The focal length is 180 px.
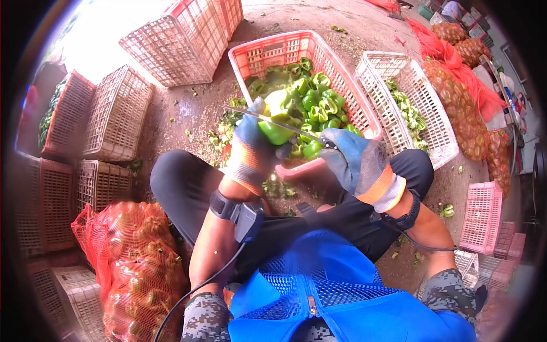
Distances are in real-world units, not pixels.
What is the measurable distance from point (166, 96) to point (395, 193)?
1.09 metres

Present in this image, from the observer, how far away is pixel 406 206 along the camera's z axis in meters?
0.23

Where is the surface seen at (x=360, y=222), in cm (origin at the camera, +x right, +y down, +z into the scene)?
(19.5, 9.7, 38.3)

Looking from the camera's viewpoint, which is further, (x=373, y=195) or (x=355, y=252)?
(x=355, y=252)

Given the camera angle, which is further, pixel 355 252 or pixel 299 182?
pixel 299 182

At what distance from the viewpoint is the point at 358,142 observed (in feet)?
0.74

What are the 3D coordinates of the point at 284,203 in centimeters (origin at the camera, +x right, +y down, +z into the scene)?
(2.1, 8.7, 72.7)

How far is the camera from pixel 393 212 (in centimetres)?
24.2

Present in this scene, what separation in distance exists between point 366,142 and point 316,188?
0.51 m

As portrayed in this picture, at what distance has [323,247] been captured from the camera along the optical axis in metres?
0.37

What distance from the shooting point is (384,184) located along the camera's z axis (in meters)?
0.22

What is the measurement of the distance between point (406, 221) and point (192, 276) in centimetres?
40.5

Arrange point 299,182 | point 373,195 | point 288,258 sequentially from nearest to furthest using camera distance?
point 373,195 → point 288,258 → point 299,182

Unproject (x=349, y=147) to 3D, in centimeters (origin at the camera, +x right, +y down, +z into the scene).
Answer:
(9.4, -4.8, 22.0)

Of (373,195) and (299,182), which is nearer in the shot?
(373,195)

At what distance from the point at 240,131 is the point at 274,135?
4.8 cm

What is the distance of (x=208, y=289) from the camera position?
0.25 meters

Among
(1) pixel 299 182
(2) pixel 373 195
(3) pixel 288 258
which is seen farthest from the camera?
(1) pixel 299 182

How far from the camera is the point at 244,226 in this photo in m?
0.24

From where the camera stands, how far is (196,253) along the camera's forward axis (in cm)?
27.6

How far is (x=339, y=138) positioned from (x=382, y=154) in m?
0.07

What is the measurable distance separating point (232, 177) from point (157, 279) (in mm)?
517

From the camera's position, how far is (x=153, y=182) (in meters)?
0.28
